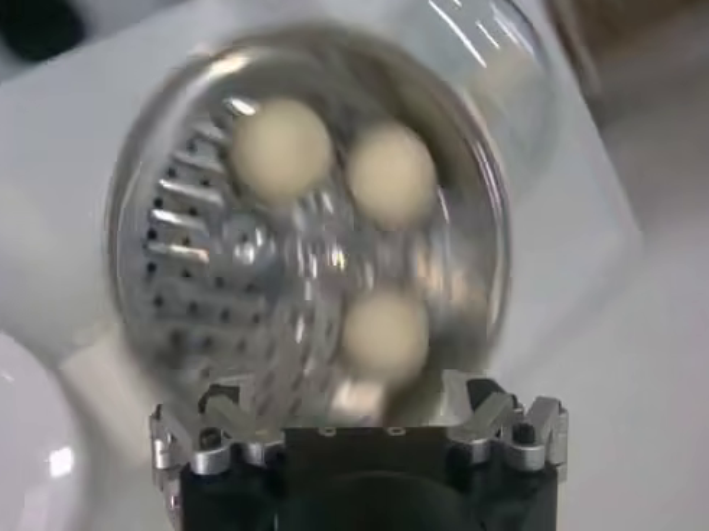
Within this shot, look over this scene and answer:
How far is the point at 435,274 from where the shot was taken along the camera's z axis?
40.7 cm

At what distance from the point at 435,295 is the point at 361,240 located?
0.08 meters

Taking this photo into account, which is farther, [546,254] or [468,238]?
[546,254]

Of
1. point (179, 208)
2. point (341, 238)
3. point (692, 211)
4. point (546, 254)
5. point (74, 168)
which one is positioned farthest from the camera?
point (692, 211)

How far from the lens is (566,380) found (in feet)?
2.20

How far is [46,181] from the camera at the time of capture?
0.42 metres

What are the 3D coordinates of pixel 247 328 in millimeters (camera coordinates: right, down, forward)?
(-82, 48, 359)

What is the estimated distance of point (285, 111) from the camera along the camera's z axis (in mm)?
338

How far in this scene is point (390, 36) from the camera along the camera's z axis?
1.955 feet

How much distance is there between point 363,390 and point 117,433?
253 millimetres

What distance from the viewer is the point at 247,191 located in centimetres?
35.2

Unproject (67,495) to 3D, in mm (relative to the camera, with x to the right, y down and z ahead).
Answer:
(-265, 212, 417)

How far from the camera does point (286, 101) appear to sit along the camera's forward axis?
0.34m

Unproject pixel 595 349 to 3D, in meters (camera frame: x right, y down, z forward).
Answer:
(0.344, 0.121, 0.696)

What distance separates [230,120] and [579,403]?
55.0 centimetres

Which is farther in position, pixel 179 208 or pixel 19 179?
pixel 19 179

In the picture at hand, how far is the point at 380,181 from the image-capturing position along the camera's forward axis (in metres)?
0.36

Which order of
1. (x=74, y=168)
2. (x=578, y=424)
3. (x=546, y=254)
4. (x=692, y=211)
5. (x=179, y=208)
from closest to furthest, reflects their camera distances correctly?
(x=179, y=208)
(x=74, y=168)
(x=578, y=424)
(x=546, y=254)
(x=692, y=211)

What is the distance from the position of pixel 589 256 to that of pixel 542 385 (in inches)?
8.43

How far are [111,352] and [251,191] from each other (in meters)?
0.23

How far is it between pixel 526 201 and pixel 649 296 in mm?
260

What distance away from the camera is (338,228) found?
378 mm

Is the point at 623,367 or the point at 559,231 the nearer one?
the point at 623,367
